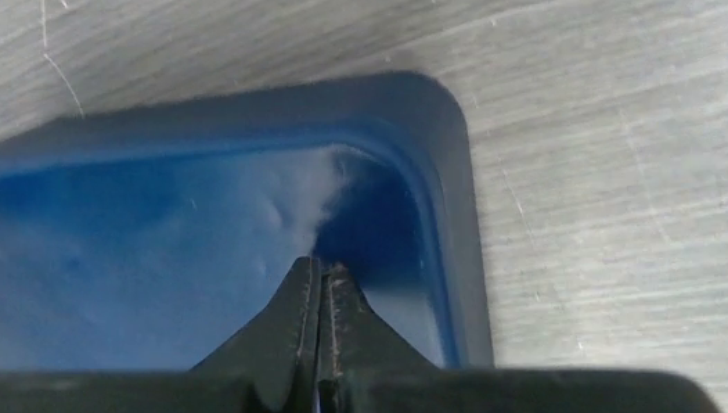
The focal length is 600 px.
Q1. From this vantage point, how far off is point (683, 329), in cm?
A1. ~20 cm

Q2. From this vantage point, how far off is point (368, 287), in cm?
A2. ~15 cm

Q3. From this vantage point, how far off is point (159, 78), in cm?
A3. ~22 cm

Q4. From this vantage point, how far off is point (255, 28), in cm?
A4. ~20 cm

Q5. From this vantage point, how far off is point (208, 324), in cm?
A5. ~17 cm

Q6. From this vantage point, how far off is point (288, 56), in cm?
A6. ~20 cm

